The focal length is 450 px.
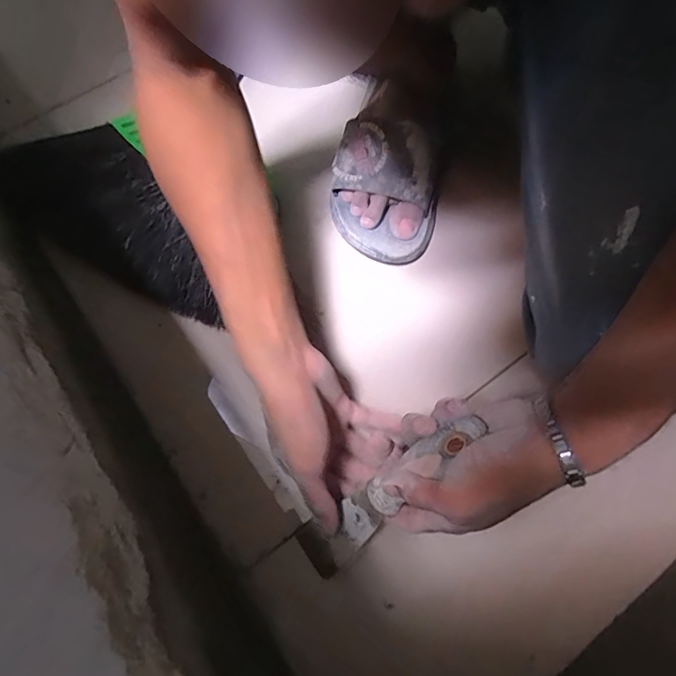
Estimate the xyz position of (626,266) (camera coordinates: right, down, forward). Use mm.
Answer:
(205, -51, 321)

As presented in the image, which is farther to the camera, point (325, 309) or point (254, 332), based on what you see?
point (325, 309)

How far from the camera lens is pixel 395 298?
0.49 m

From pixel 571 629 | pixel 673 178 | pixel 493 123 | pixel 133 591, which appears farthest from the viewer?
pixel 493 123

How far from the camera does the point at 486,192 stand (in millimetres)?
484

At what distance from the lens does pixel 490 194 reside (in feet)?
1.59

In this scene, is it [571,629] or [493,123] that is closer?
[571,629]

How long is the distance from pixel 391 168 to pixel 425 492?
33.2 cm

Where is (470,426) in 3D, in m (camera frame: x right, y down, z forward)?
(0.087, 0.058, 0.296)

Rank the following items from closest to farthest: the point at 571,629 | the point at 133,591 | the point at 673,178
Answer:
the point at 133,591 < the point at 673,178 < the point at 571,629

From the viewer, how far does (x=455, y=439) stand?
0.30 metres

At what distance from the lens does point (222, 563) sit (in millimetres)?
390

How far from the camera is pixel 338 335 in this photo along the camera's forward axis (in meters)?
0.47

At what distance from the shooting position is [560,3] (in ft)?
1.08

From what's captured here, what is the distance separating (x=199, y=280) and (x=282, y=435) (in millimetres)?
199

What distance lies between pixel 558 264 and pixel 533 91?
0.436ft

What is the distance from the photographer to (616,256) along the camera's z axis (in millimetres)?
324

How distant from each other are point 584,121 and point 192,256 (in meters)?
0.36

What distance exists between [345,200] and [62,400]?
1.082 ft

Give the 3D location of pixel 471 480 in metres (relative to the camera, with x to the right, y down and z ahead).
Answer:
(0.079, 0.085, 0.268)

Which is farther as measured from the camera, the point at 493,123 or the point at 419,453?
the point at 493,123

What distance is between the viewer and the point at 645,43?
0.32 m

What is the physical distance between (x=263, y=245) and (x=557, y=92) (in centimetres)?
24.7
